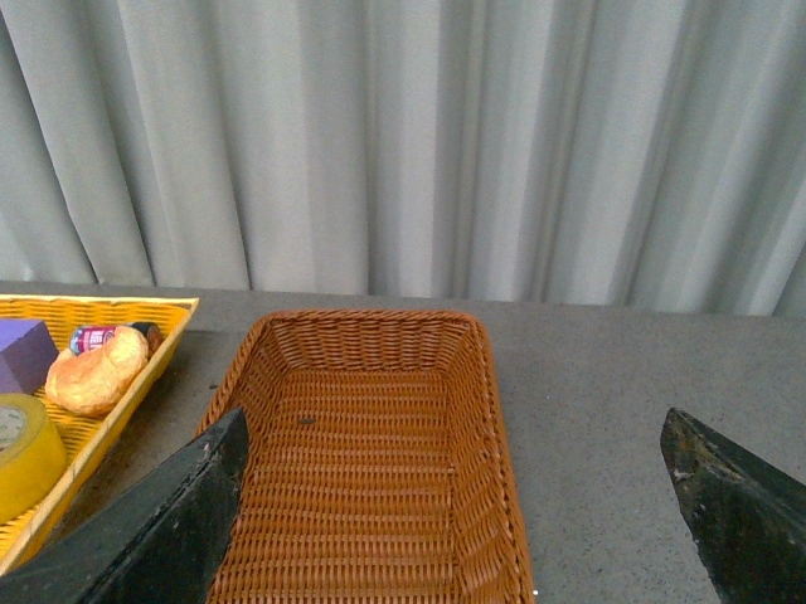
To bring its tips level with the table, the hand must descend 27.1 cm.
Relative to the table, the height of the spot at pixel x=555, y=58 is 30.8 cm.
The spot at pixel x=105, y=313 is 4.6 cm above the table.
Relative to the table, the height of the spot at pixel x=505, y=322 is 0.0 cm.
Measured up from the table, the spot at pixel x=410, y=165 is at 18.6 cm.
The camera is 34.1 cm above the table.
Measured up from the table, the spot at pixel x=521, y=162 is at 19.1 cm.
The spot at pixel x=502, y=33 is 33.2 cm above the table.
